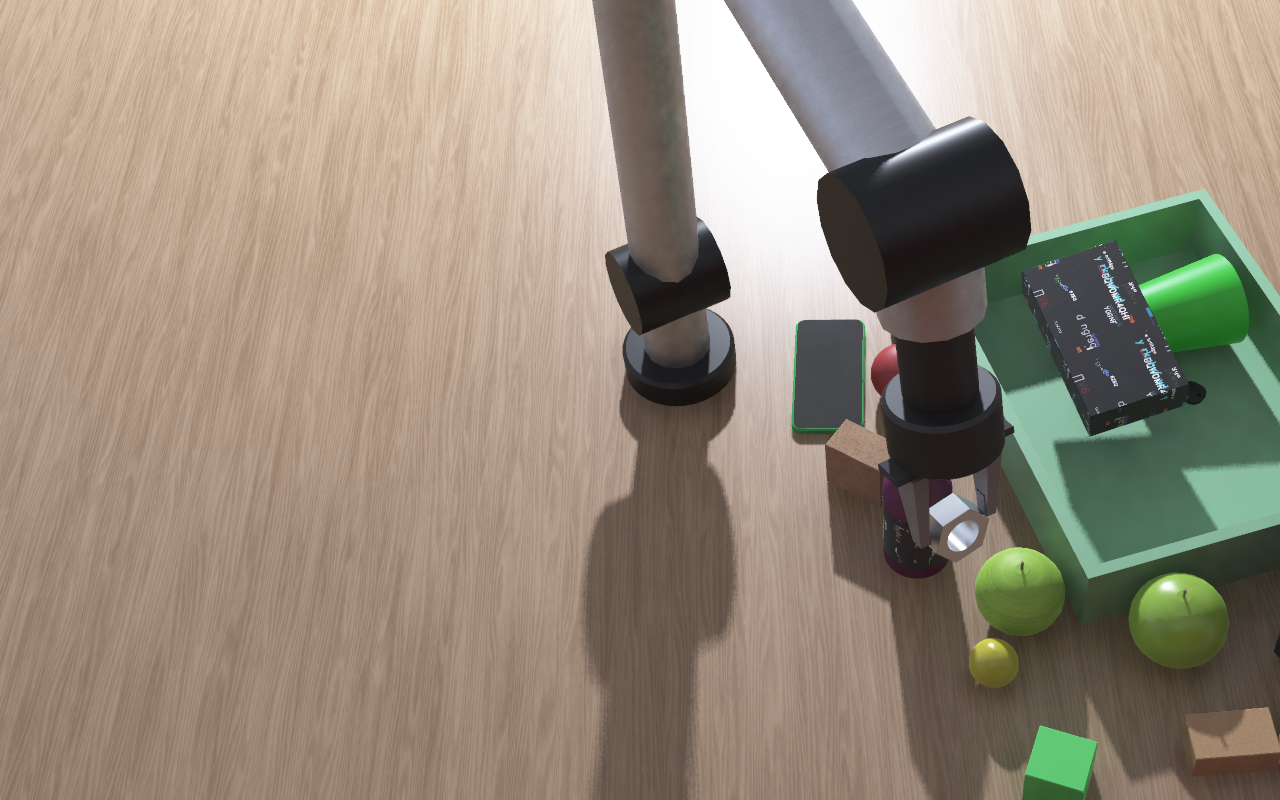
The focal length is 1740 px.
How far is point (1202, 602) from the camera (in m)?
1.474
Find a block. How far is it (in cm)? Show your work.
Location: (1059, 766)
Edge pixels: (1029, 762), (1090, 778)
Apparent size = sqrt((1090 - 1029)^2 + (778 - 762)^2) = 63 px
Actual size ≈ 4.9 cm
Depth = focal length * actual size / apparent size = 1740 * 4.9 / 63 = 135.3 cm
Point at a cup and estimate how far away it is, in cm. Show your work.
Location: (1199, 305)
Edge pixels: (1159, 326), (1243, 291)
Apparent size = sqrt((1243 - 1159)^2 + (326 - 291)^2) = 91 px
Actual size ≈ 8.6 cm
Depth = focal length * actual size / apparent size = 1740 * 8.6 / 91 = 164.4 cm
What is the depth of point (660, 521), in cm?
168.5
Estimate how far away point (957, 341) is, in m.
1.066
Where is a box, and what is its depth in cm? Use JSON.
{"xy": [857, 461], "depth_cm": 163.2}
